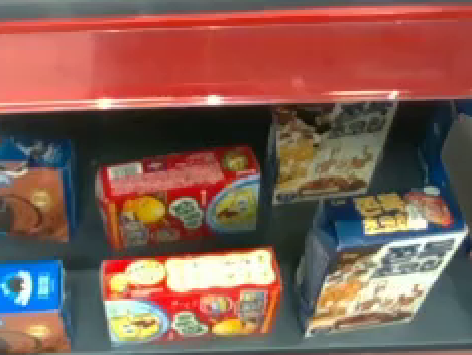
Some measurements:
[request] What is the true length of the red box at 190,295, not its size in pixels? Measure in cm.
[reply] 14.6 centimetres
